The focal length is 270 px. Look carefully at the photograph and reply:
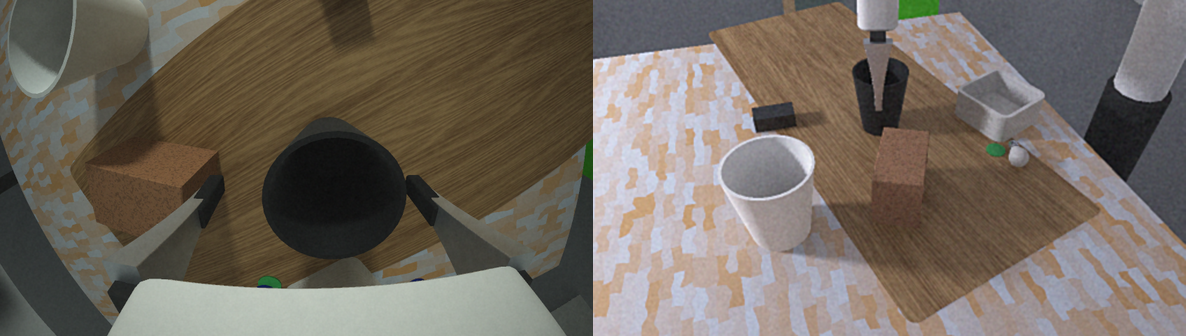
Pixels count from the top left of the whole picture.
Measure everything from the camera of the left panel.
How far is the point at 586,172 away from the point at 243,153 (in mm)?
1440

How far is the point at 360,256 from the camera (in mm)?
245

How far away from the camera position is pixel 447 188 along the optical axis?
213mm

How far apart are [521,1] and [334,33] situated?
0.174 m

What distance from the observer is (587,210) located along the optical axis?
3.340ft

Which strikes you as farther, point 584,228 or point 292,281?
point 584,228

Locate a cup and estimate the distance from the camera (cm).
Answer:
(333, 191), 19.4 cm

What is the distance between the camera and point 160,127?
0.211 metres

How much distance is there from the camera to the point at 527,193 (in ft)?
0.682

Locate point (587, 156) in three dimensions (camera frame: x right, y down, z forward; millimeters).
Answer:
(1285, -51, 701)

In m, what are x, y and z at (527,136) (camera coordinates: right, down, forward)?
(0.215, -0.029, 0.187)

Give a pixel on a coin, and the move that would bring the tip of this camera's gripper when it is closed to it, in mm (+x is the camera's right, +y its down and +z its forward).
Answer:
(270, 281), offset (-38, 109, 120)

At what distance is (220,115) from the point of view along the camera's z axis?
8.04 inches

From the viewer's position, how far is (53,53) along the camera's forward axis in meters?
0.138

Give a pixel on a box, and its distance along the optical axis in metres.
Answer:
(145,182), 0.154 metres

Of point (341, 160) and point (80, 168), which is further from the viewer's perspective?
point (80, 168)

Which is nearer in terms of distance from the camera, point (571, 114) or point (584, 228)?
point (571, 114)

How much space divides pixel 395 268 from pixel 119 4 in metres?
0.328

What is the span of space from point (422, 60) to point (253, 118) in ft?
0.447

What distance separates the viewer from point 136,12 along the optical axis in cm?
15.7
